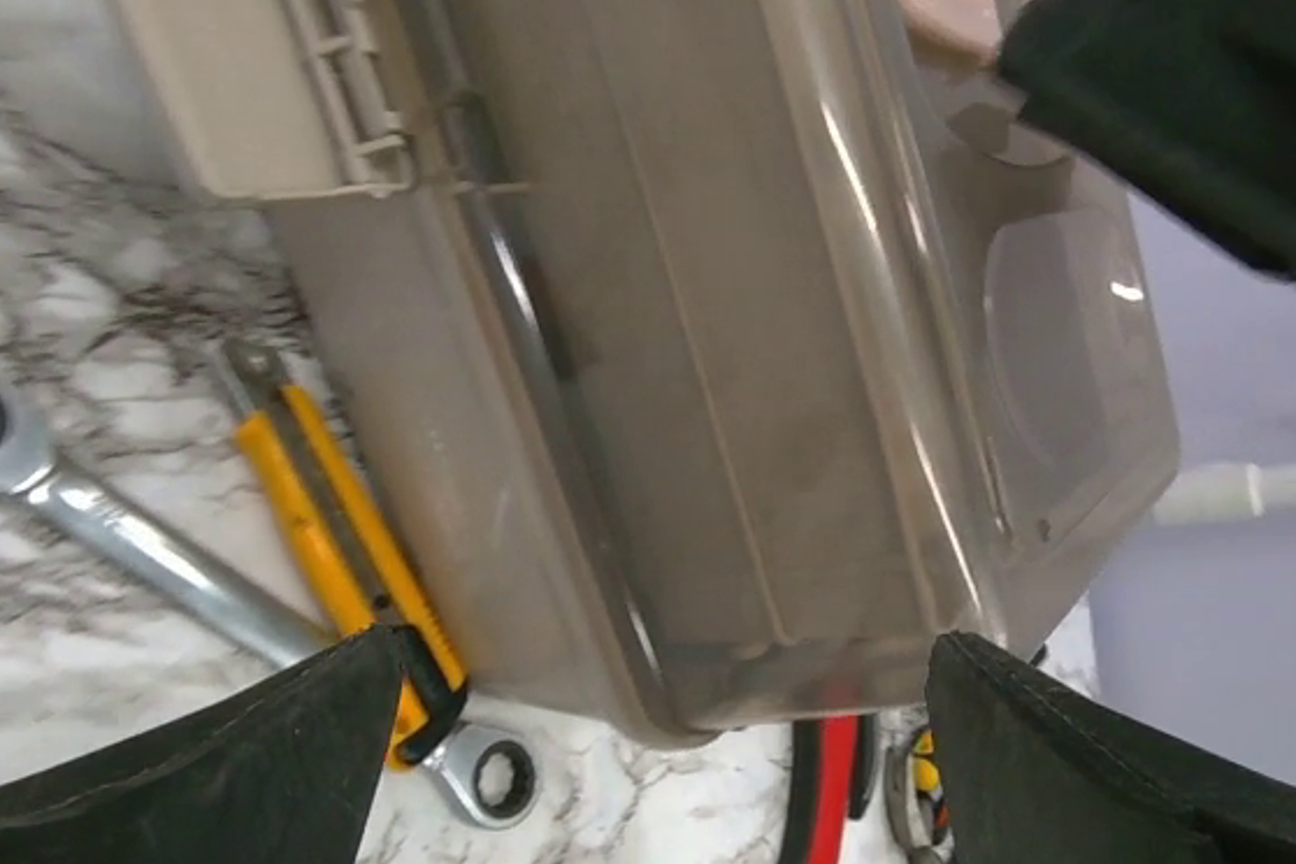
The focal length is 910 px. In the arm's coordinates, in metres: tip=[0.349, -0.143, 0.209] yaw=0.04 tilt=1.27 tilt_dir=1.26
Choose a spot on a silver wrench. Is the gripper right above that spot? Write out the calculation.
Silver wrench: at (10, 458)
Going straight down, the gripper lands at: (216, 703)
Error right in the image ≈ -0.062 m
Error up in the image ≈ 0.062 m
Image right, in the arm's axes = (cos(yaw), sin(yaw)) = (cos(0.04), sin(0.04)) = (0.999, 0.040)
Image up, in the arm's axes = (-sin(yaw), cos(yaw)) = (-0.040, 0.999)
Move = error right × image right + error up × image up = -0.062 × (0.999, 0.040) + 0.062 × (-0.040, 0.999) = (-0.064, 0.059) m
Target = tip + move = (0.349, -0.143) + (-0.064, 0.059) = (0.285, -0.084) m
Length of the move = √((-0.064)² + 0.059²) = 0.087 m
Lined up (within 0.02 m)? 0.087 ≥ 0.02, so no
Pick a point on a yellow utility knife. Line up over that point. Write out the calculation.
Yellow utility knife: at (344, 551)
Going straight down, the gripper lands at: (216, 703)
Error right in the image ≈ 0.027 m
Error up in the image ≈ 0.049 m
Image right, in the arm's axes = (cos(yaw), sin(yaw)) = (cos(0.04), sin(0.04)) = (0.999, 0.040)
Image up, in the arm's axes = (-sin(yaw), cos(yaw)) = (-0.040, 0.999)
Move = error right × image right + error up × image up = 0.027 × (0.999, 0.040) + 0.049 × (-0.040, 0.999) = (0.025, 0.050) m
Target = tip + move = (0.349, -0.143) + (0.025, 0.050) = (0.374, -0.093) m
Length of the move = √(0.025² + 0.050²) = 0.056 m
Lined up before moving (within 0.02 m)? 0.056 ≥ 0.02, so no
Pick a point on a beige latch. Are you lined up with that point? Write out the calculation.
Beige latch: at (258, 59)
Going straight down, the gripper lands at: (216, 703)
Error right in the image ≈ -0.044 m, ignoring height (the point only appears right of the landing spot because of the viewpoint)
Error up in the image ≈ 0.142 m
Image right, in the arm's axes = (cos(yaw), sin(yaw)) = (cos(0.04), sin(0.04)) = (0.999, 0.040)
Image up, in the arm's axes = (-sin(yaw), cos(yaw)) = (-0.040, 0.999)
Move = error right × image right + error up × image up = -0.044 × (0.999, 0.040) + 0.142 × (-0.040, 0.999) = (-0.050, 0.140) m
Target = tip + move = (0.349, -0.143) + (-0.050, 0.140) = (0.299, -0.003) m
Length of the move = √((-0.050)² + 0.140²) = 0.149 m
Lined up (within 0.02 m)? 0.149 ≥ 0.02, so no
